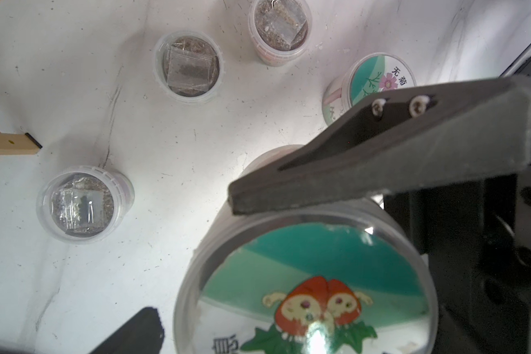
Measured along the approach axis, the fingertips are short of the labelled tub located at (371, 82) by 23.6 centimeters.
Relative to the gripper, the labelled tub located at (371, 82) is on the right.
